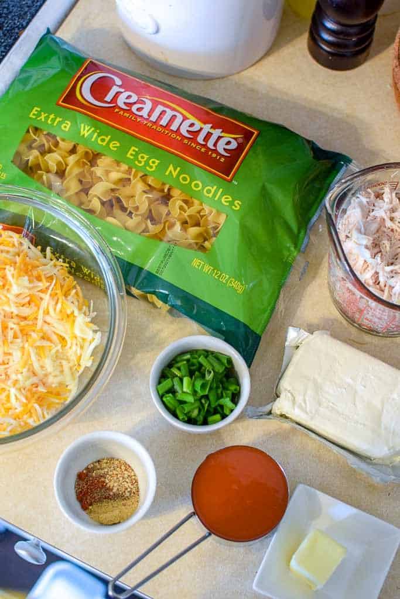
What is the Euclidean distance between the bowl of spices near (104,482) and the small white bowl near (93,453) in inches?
0.9 inches

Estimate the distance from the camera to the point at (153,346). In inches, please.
31.0 inches

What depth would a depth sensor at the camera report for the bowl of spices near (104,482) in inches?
29.1 inches

